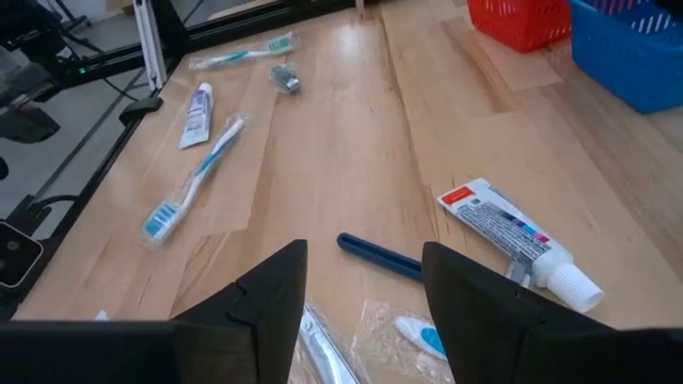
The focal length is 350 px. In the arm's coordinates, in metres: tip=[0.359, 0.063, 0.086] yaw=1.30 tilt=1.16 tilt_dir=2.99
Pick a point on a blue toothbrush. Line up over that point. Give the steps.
Blue toothbrush: at (380, 257)
Where the gripper would land: (410, 362)
Error right in the picture ≈ -0.010 m
Error up in the picture ≈ 0.061 m
Picture right, in the arm's axes = (cos(yaw), sin(yaw)) = (cos(1.30), sin(1.30)) = (0.267, 0.964)
Picture up, in the arm's axes = (-sin(yaw), cos(yaw)) = (-0.964, 0.267)
Move = error right · picture right + error up · picture up = -0.010 · (0.267, 0.964) + 0.061 · (-0.964, 0.267) = (-0.061, 0.007) m
New position = tip + move = (0.359, 0.063) + (-0.061, 0.007) = (0.298, 0.070) m
Length of the move = √((-0.061)² + 0.007²) = 0.061 m
Already lined up (within 0.02 m)? 0.061 ≥ 0.02, so no
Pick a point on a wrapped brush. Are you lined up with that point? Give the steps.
Wrapped brush: at (421, 336)
Where the gripper would land: (410, 362)
Error right in the picture ≈ 0.007 m
Error up in the picture ≈ 0.011 m
Picture right, in the arm's axes = (cos(yaw), sin(yaw)) = (cos(1.30), sin(1.30)) = (0.267, 0.964)
Picture up, in the arm's axes = (-sin(yaw), cos(yaw)) = (-0.964, 0.267)
Move = error right · picture right + error up · picture up = 0.007 · (0.267, 0.964) + 0.011 · (-0.964, 0.267) = (-0.009, 0.010) m
New position = tip + move = (0.359, 0.063) + (-0.009, 0.010) = (0.350, 0.073) m
Length of the move = √((-0.009)² + 0.010²) = 0.013 m
Lined up (within 0.02 m)? 0.013 < 0.02, so yes
